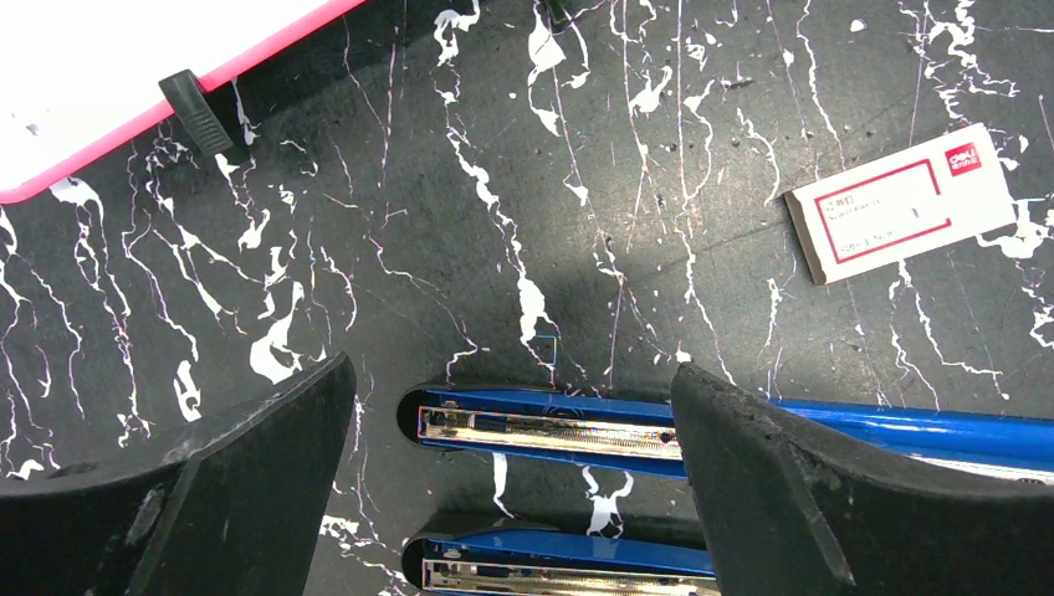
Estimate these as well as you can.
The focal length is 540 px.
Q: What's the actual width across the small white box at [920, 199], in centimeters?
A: 3.8 cm
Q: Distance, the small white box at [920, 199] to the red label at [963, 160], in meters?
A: 0.019 m
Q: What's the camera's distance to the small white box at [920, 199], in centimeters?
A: 19.7 cm
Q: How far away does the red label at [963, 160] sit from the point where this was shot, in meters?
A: 0.194 m
